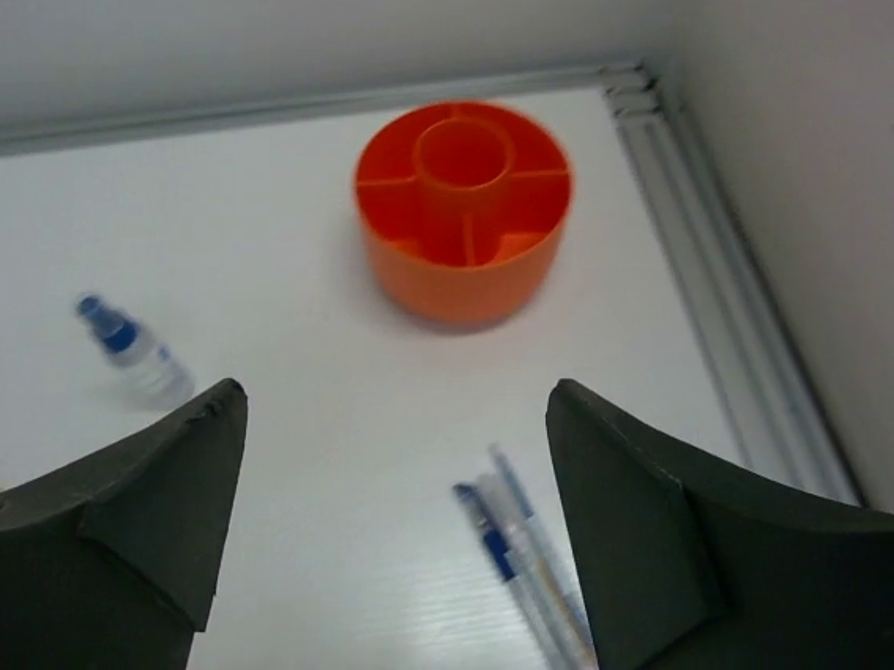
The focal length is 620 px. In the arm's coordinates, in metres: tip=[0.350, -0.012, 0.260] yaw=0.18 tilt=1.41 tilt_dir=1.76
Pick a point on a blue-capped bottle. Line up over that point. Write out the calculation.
Blue-capped bottle: pixel (163, 385)
Spot straight below the gripper: (425, 575)
Offset right in the image: about -0.172 m
Offset up in the image: about 0.116 m
Image right, in the arm's axes = (cos(yaw), sin(yaw)) = (cos(0.18), sin(0.18)) = (0.984, 0.179)
Image up, in the arm's axes = (-sin(yaw), cos(yaw)) = (-0.179, 0.984)
Move = offset right * image right + offset up * image up = -0.172 * (0.984, 0.179) + 0.116 * (-0.179, 0.984) = (-0.190, 0.083) m
New position = tip + move = (0.350, -0.012) + (-0.190, 0.083) = (0.160, 0.071) m
Length of the move = sqrt((-0.190)^2 + 0.083^2) = 0.207 m
Lined up to begin with (within 0.02 m)? 0.207 >= 0.02, so no
